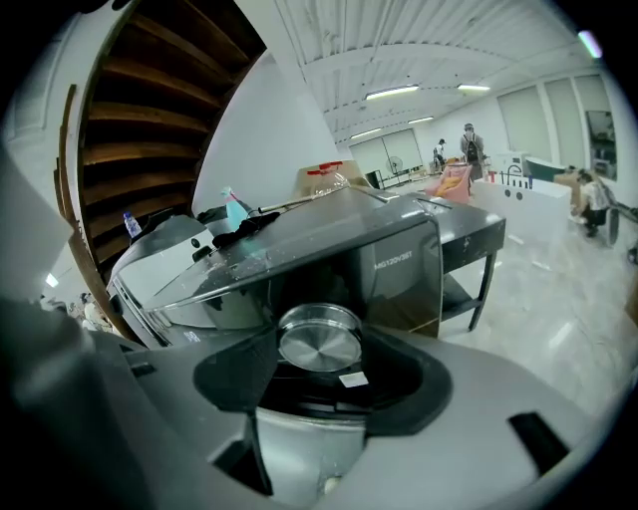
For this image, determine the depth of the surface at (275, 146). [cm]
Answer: about 124 cm
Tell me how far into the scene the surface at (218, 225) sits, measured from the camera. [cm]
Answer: about 101 cm
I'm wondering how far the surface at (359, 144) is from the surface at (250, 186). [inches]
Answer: about 218 in
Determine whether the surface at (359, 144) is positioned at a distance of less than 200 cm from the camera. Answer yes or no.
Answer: no
